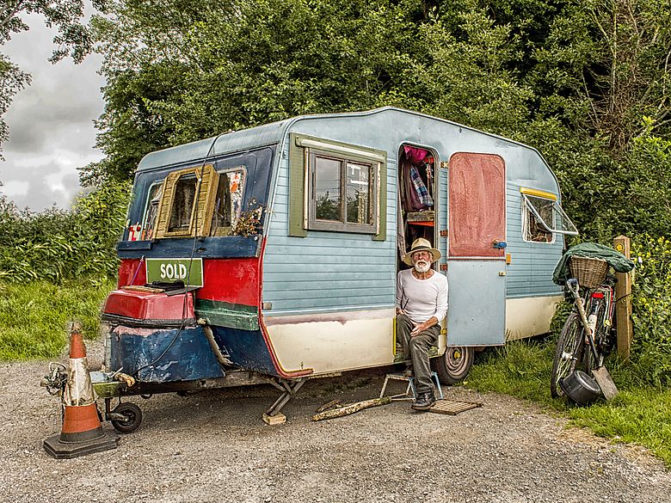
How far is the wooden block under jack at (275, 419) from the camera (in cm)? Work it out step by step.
Edges: (261, 419), (286, 418)
Real size ≈ 22.0 cm
Size in pixels = √((286 - 261)² + (419 - 418)²) = 25 px
Focal length ≈ 670 px
Distance from the camera = focal length · real size / size in pixels = 670 · 22.0 / 25 = 589.6 cm
